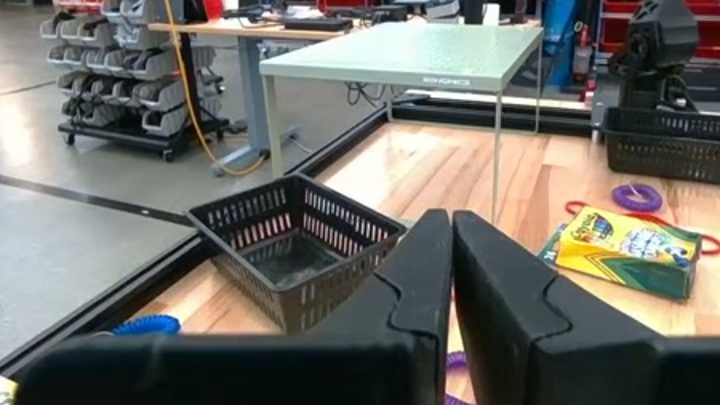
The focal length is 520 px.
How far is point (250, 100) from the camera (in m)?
2.821
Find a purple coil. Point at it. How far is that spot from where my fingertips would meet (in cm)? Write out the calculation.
Where the fingertips would meet: at (454, 237), depth ≈ 11.0 cm
Purple coil: at (634, 197), depth ≈ 53.5 cm
Ahead = object depth − fingertip depth = 53.5 − 11.0 = 42.5 cm
Right of the fingertips ≈ 22.6 cm
Down from the fingertips ≈ 3.3 cm
Straight-line distance = √(ahead² + right² + down²) = √(42.5² + 22.6² + 3.3²) = 48.2 cm
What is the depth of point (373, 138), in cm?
74.0
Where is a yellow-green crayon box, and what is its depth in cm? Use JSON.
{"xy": [642, 253], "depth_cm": 40.1}
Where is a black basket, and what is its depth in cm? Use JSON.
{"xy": [674, 144], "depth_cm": 57.7}
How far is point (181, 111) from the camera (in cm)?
282.9
